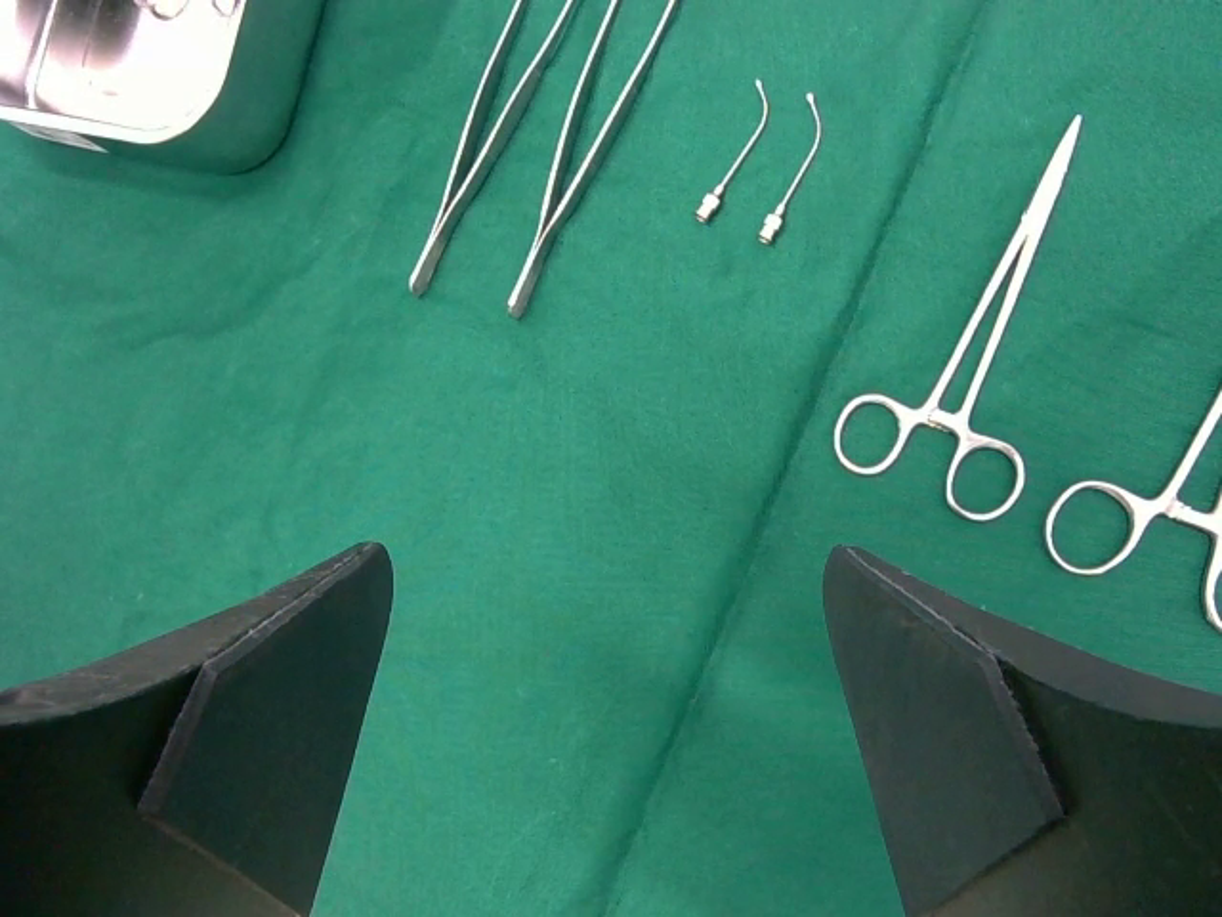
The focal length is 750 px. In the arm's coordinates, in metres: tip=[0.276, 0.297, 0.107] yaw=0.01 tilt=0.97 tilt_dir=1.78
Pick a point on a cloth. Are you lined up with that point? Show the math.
Cloth: pixel (608, 497)
Where the gripper would land if lowered vertically: (683, 536)
Error right in the picture ~ -0.026 m
Error up in the picture ~ 0.013 m
Picture right, in the arm's axes = (cos(yaw), sin(yaw)) = (cos(0.01), sin(0.01)) = (1.000, 0.010)
Picture up, in the arm's axes = (-sin(yaw), cos(yaw)) = (-0.010, 1.000)
Move = error right * picture right + error up * picture up = -0.026 * (1.000, 0.010) + 0.013 * (-0.010, 1.000) = (-0.026, 0.013) m
Goal = tip + move = (0.276, 0.297) + (-0.026, 0.013) = (0.250, 0.310) m
Distance to move = sqrt((-0.026)**2 + 0.013**2) = 0.029 m
Lined up (within 0.02 m)? 0.029 >= 0.02, so no
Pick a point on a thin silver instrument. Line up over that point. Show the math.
Thin silver instrument: pixel (951, 421)
Where the gripper would land if lowered vertically: (683, 536)
Error right in the picture ~ 0.082 m
Error up in the picture ~ 0.037 m
Picture right, in the arm's axes = (cos(yaw), sin(yaw)) = (cos(0.01), sin(0.01)) = (1.000, 0.010)
Picture up, in the arm's axes = (-sin(yaw), cos(yaw)) = (-0.010, 1.000)
Move = error right * picture right + error up * picture up = 0.082 * (1.000, 0.010) + 0.037 * (-0.010, 1.000) = (0.082, 0.038) m
Goal = tip + move = (0.276, 0.297) + (0.082, 0.038) = (0.358, 0.335) m
Distance to move = sqrt(0.082**2 + 0.038**2) = 0.090 m
Lined up already (within 0.02 m)? 0.090 >= 0.02, so no
